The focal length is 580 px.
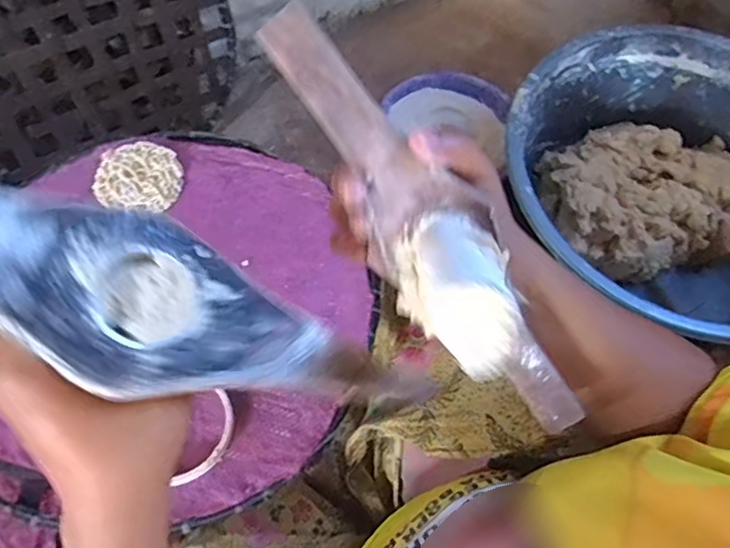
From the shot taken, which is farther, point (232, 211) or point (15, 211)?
point (232, 211)

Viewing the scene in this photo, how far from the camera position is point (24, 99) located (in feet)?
2.17

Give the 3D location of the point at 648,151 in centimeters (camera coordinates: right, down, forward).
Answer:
(35.8, -15.5, 71.0)

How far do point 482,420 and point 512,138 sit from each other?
31.1 centimetres

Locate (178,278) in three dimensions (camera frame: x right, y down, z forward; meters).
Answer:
(-0.074, 0.002, 0.236)

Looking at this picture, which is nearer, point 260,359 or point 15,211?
point 15,211

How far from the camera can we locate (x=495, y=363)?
8.53 inches

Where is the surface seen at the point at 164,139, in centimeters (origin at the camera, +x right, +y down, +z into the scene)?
(-19.5, -13.2, 57.9)

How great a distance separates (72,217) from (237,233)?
33.0 cm

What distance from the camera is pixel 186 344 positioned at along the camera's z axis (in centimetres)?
23.1

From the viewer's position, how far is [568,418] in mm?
333

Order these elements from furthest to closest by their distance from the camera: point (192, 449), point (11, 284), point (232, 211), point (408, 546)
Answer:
point (232, 211) → point (192, 449) → point (408, 546) → point (11, 284)

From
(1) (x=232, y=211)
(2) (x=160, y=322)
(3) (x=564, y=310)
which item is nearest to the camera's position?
(2) (x=160, y=322)

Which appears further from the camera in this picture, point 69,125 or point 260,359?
point 69,125

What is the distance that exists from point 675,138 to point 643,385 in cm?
49.6

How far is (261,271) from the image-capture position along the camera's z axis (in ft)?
1.75

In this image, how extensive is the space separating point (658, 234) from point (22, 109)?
739mm

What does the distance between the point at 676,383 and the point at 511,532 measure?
5.45 inches

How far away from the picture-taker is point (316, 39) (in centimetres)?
26.0

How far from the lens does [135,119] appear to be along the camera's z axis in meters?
0.76

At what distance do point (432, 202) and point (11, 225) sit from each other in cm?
17.6

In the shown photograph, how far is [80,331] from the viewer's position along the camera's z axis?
8.26 inches

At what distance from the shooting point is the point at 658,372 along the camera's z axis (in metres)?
0.35
